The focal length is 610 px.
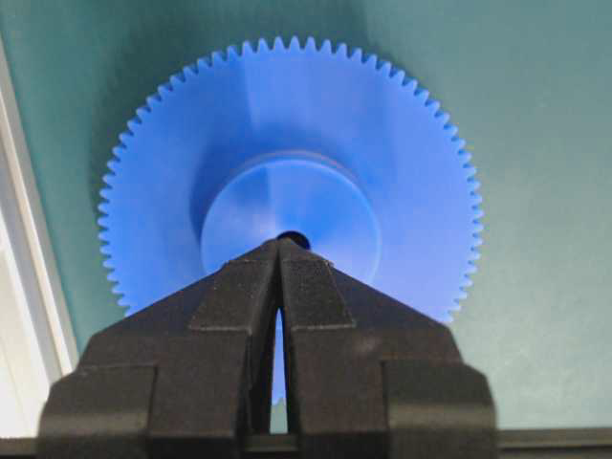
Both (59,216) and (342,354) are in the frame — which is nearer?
(342,354)

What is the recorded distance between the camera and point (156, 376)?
0.09 m

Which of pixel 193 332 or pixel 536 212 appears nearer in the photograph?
pixel 193 332

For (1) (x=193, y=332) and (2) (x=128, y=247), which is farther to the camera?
(2) (x=128, y=247)

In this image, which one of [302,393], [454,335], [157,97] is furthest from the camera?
[454,335]

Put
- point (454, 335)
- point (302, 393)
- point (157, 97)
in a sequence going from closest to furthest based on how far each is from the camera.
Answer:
point (302, 393) < point (157, 97) < point (454, 335)

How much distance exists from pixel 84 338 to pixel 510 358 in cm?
16.4

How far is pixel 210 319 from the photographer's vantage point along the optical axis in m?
0.10

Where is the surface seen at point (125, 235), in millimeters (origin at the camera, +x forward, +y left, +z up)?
(206, 57, -3)

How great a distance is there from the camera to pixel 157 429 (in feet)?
0.27

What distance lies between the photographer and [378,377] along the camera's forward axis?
0.09m

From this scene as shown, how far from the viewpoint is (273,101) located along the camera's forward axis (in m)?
0.19

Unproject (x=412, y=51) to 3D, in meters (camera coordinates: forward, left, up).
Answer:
(0.201, -0.039, 0.058)

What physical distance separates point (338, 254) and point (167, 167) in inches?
2.46

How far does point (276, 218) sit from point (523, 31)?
102 millimetres

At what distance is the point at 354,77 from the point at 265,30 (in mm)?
34

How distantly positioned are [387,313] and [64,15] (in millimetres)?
154

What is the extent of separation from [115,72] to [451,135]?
11.3 centimetres

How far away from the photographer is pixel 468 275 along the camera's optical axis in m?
0.23

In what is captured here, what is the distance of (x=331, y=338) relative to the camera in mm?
95

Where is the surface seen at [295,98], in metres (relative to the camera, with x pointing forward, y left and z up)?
(0.194, 0.000, 0.041)

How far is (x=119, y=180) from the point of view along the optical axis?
0.658 feet

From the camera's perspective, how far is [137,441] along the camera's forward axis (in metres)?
0.08
